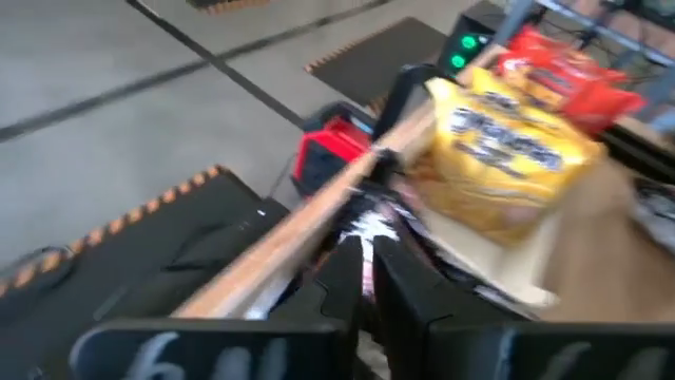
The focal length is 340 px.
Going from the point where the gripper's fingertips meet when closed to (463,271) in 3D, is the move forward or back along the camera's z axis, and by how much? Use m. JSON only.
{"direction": "forward", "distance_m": 0.052}

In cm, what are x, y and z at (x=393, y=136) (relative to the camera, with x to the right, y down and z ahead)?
(4.5, -4.6, 28.2)

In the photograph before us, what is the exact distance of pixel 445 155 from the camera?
0.943ft

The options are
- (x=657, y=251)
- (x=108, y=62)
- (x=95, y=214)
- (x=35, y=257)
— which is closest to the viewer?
(x=657, y=251)

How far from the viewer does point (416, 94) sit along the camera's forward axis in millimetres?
431

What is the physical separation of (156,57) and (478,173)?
6.217 feet

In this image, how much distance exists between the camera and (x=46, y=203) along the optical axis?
109.0cm

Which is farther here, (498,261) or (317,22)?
(317,22)

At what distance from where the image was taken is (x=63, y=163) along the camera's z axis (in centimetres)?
119.6

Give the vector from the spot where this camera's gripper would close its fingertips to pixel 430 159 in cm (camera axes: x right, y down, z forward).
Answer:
(7.0, -4.8, 19.0)

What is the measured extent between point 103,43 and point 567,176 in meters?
2.093

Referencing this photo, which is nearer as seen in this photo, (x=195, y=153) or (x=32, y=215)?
(x=32, y=215)

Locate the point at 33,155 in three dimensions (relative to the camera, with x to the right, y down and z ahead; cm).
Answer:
(-107.4, -13.0, 118.4)

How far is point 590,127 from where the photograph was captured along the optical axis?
377mm

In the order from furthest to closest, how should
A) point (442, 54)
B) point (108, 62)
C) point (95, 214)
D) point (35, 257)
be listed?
point (442, 54), point (108, 62), point (95, 214), point (35, 257)

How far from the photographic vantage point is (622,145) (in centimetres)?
49.1

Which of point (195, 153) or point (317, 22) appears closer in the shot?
point (195, 153)

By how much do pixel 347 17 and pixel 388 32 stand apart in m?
0.327

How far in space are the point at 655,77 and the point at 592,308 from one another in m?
1.379

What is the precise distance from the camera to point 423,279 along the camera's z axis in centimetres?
7.5

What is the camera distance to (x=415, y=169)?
315 millimetres

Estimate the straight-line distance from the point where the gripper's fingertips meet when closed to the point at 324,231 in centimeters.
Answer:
7.5

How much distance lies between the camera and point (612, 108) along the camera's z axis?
361mm

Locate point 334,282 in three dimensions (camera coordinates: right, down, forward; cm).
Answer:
(-0.1, 1.9, 7.2)

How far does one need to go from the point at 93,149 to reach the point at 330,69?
127.3cm

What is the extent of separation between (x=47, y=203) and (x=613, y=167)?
57.66 inches

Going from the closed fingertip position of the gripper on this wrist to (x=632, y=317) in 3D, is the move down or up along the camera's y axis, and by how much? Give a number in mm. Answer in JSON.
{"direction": "down", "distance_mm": 96}
